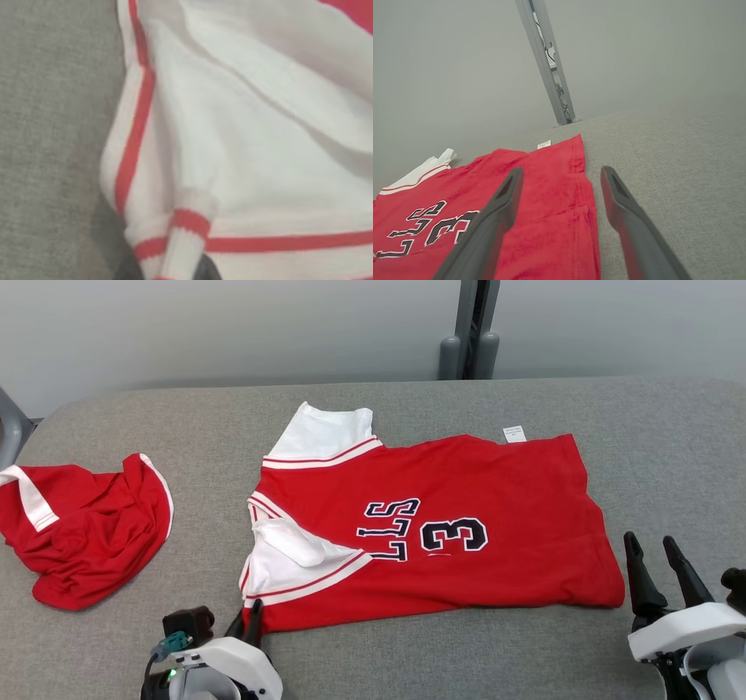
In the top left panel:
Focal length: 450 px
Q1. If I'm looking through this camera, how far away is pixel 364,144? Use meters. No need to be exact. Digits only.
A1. 0.14

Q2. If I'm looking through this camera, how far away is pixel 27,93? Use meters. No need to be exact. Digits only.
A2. 0.13

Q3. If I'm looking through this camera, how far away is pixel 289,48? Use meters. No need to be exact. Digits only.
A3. 0.16

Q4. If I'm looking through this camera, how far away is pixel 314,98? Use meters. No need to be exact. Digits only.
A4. 0.15

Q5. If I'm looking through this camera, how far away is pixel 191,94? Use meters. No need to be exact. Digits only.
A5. 0.14

